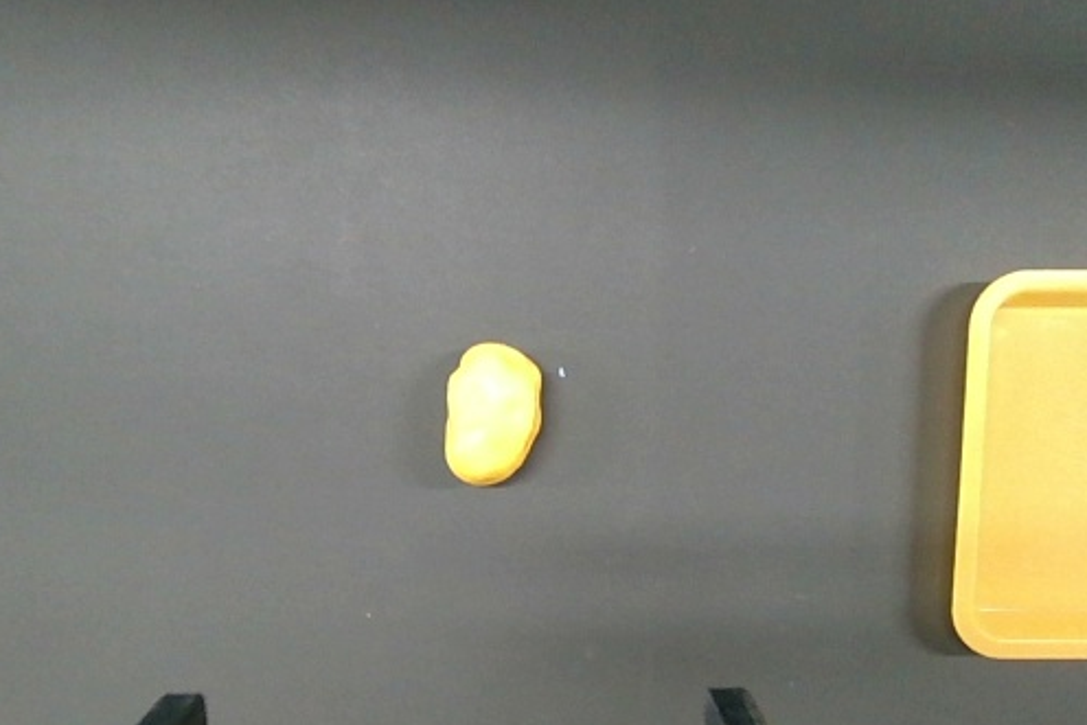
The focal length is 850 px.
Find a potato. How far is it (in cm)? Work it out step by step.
Pixel: (496, 417)
Edges: (491, 485), (497, 343)
Size in the image = √((497 - 491)² + (485 - 343)²) = 142 px
True size ≈ 9.3 cm
Depth = focal length · true size / size in the image = 850 · 9.3 / 142 = 55.7 cm
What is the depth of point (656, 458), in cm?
59.6
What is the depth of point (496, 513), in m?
0.60
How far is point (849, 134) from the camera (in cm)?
56.8
